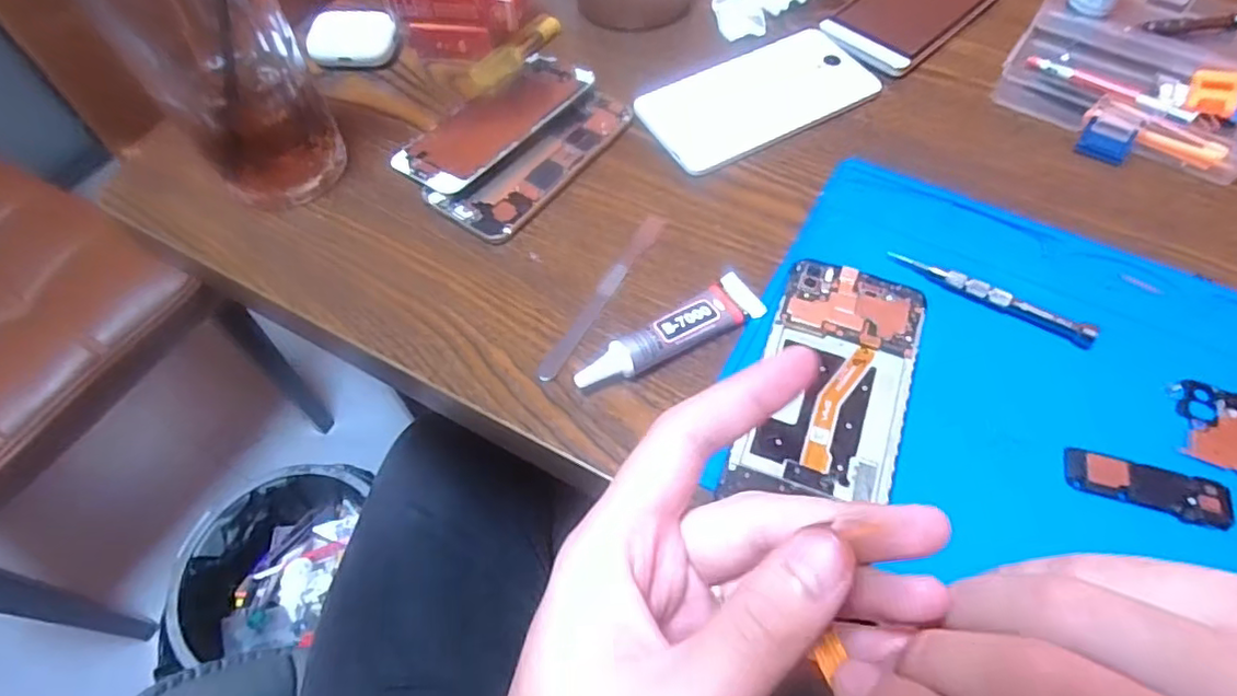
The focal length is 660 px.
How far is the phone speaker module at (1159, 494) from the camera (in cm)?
29.0
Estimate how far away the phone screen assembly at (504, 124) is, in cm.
42.2
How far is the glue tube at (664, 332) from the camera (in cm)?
33.1
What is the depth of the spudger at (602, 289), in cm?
35.5
